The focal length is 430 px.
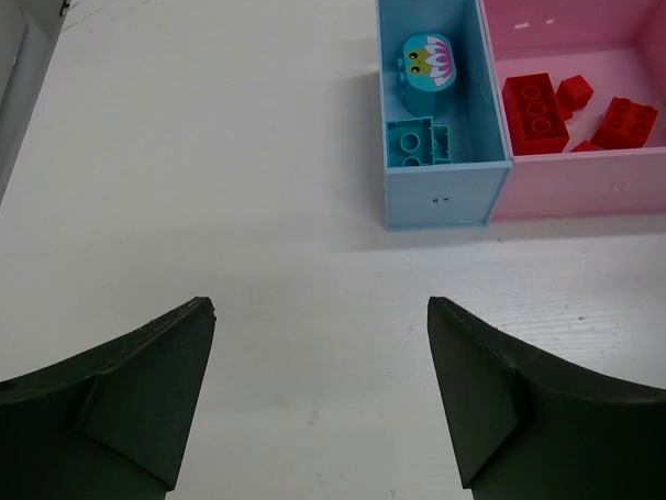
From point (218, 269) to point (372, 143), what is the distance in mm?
162

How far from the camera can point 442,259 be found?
308 millimetres

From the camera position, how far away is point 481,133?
305mm

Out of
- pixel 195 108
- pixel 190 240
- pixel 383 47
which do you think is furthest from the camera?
pixel 195 108

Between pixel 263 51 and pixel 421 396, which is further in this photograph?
pixel 263 51

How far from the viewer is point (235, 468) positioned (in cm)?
26.6

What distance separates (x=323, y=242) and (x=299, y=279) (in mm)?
34

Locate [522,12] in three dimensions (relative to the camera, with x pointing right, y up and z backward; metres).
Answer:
(0.149, 0.187, -0.339)

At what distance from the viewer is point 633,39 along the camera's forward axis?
0.359 metres

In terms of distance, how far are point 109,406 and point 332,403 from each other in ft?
0.688

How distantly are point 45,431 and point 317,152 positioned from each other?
0.319m

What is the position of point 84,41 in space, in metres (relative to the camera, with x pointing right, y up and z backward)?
(-0.269, 0.225, -0.465)

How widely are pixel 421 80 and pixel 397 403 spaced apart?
239 mm

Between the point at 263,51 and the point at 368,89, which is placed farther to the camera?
the point at 263,51

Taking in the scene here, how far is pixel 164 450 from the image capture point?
10.7 centimetres

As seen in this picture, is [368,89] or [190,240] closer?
[190,240]

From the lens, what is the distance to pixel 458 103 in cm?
35.6

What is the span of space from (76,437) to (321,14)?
0.452 m

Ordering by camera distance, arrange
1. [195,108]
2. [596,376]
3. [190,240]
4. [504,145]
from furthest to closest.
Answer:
1. [195,108]
2. [190,240]
3. [504,145]
4. [596,376]

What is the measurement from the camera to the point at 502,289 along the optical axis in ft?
0.962

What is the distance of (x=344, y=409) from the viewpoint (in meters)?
0.273

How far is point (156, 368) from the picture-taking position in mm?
103

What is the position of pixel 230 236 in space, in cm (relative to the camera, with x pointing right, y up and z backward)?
(-8.1, 1.0, -33.8)
